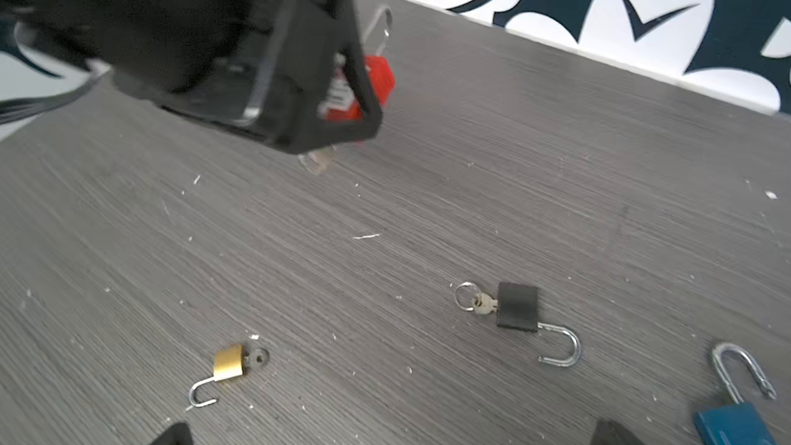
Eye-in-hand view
If the brass padlock @ (235, 360) must end up exactly halfway across the photo, which way does it travel, right or left?
Right.
If the gripper's shell got scuffed by the brass padlock @ (235, 360), which side, right or left in the camera's view, would the scuff most likely be on?
Left.
